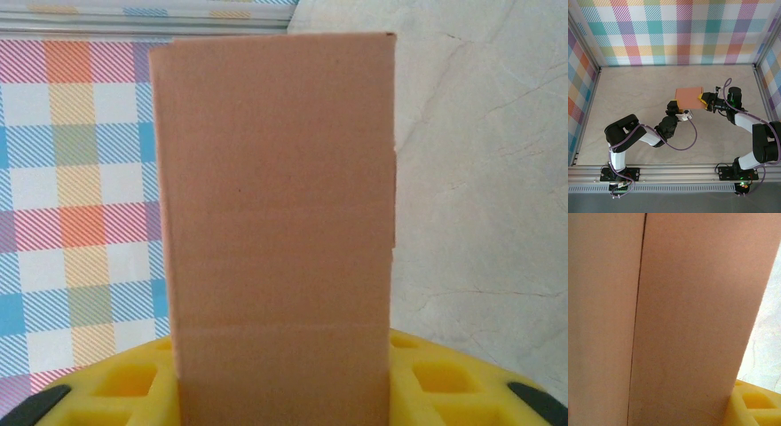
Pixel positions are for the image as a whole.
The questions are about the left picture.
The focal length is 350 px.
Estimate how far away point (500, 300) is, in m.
0.24
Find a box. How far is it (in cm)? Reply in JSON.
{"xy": [275, 204], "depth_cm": 6.2}
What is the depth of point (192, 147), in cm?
6.0
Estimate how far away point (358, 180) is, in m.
0.06
